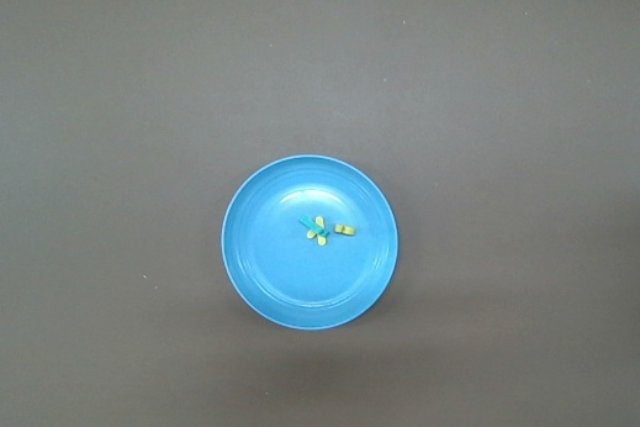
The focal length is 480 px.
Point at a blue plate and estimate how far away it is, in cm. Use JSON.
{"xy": [308, 285], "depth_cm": 55.9}
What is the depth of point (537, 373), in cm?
58.5
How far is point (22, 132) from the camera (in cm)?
54.2
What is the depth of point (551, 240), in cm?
56.2
